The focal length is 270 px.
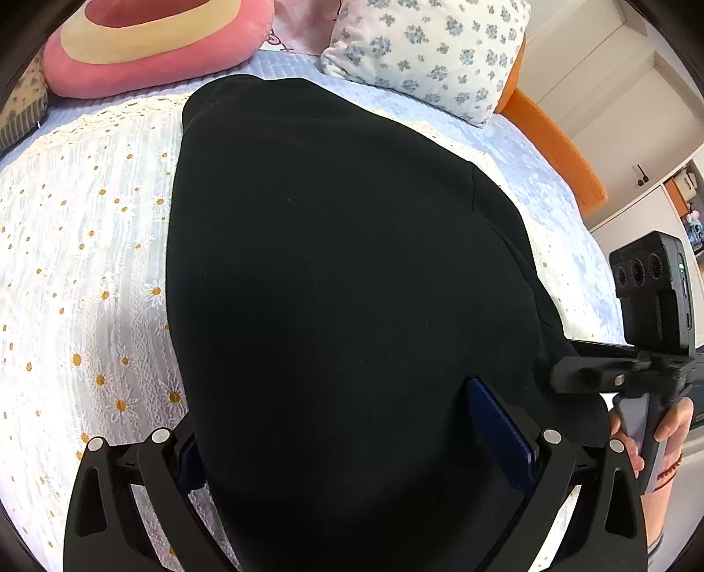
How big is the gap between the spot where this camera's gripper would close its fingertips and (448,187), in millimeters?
124

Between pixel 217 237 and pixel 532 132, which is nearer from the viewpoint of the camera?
pixel 217 237

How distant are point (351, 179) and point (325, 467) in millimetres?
118

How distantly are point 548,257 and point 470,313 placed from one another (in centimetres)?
26.1

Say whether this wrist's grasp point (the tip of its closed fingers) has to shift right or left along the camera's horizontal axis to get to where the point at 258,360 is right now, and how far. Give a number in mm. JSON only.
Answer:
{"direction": "left", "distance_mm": 29}

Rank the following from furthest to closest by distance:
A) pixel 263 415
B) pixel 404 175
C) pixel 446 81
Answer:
pixel 446 81 > pixel 404 175 > pixel 263 415

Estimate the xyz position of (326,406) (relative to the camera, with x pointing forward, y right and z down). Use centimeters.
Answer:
(8.1, -0.9, 3.3)

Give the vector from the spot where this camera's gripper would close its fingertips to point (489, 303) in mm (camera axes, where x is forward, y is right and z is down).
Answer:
(2, 72, -35)

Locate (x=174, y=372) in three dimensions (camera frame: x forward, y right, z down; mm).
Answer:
(95, -78, 30)

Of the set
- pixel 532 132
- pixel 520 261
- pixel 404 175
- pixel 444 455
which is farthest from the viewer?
pixel 532 132

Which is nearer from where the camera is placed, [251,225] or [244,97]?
[251,225]

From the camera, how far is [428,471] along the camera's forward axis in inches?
3.49

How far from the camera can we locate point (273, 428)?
7.2 cm

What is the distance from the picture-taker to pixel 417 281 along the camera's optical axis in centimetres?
11.4

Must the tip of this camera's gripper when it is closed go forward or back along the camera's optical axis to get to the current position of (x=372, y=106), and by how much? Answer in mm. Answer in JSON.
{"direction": "forward", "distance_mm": 181}

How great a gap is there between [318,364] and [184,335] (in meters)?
0.044

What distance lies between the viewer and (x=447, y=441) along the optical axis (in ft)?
0.316

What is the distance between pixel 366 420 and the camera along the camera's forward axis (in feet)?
0.278

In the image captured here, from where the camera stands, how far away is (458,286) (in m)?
0.125

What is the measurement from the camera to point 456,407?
10.3cm

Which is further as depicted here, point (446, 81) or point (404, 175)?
point (446, 81)

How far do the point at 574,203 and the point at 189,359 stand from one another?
840 mm

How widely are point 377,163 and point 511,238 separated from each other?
114mm

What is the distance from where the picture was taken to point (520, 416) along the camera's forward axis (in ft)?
0.249

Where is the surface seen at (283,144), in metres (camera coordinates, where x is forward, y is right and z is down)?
(0.107, -0.033, -0.074)

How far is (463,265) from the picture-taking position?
13.2cm

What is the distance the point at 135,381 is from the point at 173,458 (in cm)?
5.2
